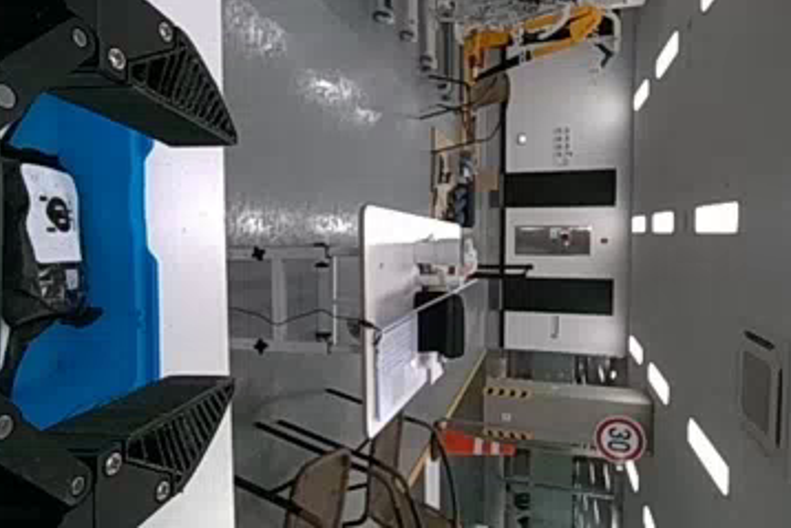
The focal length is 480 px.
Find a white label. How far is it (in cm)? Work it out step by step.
Position in the image: (51, 224)
Endpoints: (49, 169), (56, 261)
Size in pixels = √((56 − 49)² + (261 − 169)²) = 92 px
Real size ≈ 6.6 cm
Depth = focal length × real size ÷ size in pixels = 480 × 6.6 ÷ 92 = 34.4 cm
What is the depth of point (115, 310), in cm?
37.3
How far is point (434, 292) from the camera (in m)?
1.61
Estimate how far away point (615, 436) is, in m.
4.57
